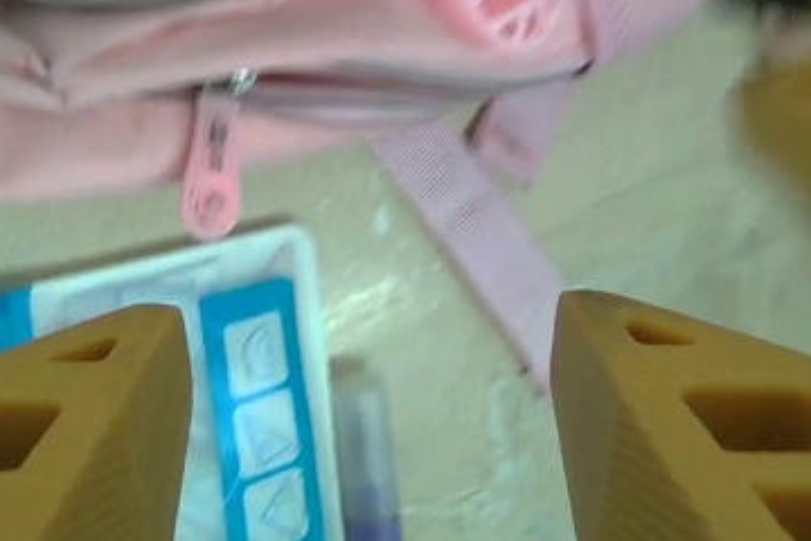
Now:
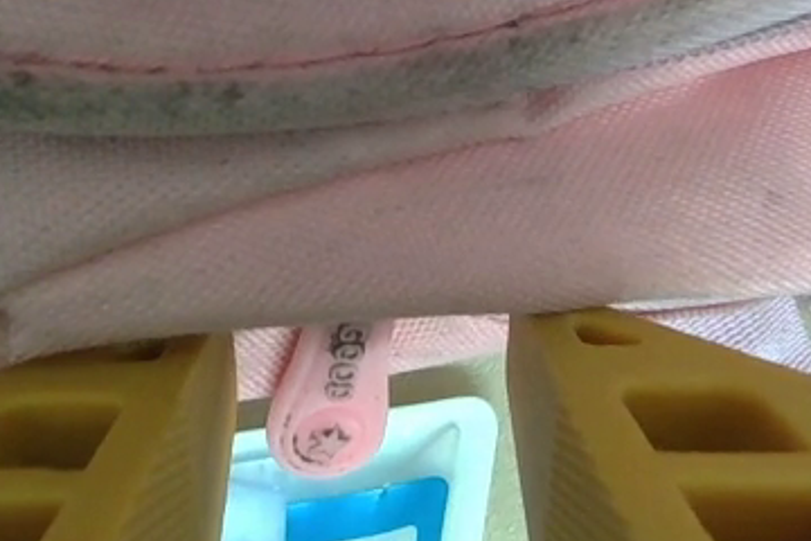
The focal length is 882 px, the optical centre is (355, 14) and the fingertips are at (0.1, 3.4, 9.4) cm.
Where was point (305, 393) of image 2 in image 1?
[199, 170]
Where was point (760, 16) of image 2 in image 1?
out of view
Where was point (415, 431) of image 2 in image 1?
[269, 246]
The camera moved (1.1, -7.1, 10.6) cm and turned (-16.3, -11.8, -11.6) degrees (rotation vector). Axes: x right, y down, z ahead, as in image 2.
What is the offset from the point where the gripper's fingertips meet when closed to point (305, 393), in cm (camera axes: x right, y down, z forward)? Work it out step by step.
In image 1: (199, 170)
Lens distortion: small
Without the rotation = (199, 170) rotated by (16.3, 11.8, 11.6) degrees = (380, -98)
Disparity in y = -98 - 393 = -491 px
Pixels from centre = -98 - 14 = -112 px
Depth = (focal length * move down - pixels from centre * move ahead) / disparity = (882 * (-7.1) - (-112) * 10.6) / (-491) = (-6262.2 - (-1187.2)) / (-491) = -5075 / (-491) = 10.3 cm
Right of the camera = (x - centre x) * depth / focal length = (305 - 355) * 10.3 / 882 = -0.6 cm
Down from the camera = (y - centre y) * depth / focal length = (393 - 14) * 10.3 / 882 = 4.4 cm
From the fingertips = (right, down, depth) - fingertips = (-0.6, 4.4, 10.3) - (0.1, 3.4, 9.4) = (-0.7, 1.0, 0.9) cm
Between the fingers? maybe
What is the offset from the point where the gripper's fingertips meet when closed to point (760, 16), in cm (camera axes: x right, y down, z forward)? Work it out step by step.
In image 1: out of view, so can't triangulate
Depth ≈ 7.7 cm
Right of the camera = (x - centre x) * depth / focal length = (760 - 355) * 7.7 / 882 = 3.5 cm
Down from the camera = (y - centre y) * depth / focal length = (16 - 14) * 7.7 / 882 = 0.0 cm
From the fingertips = (right, down, depth) - fingertips = (3.5, 0.0, 7.7) - (0.1, 3.4, 9.4) = (3.4, -3.4, -1.7) cm
Between the fingers? no
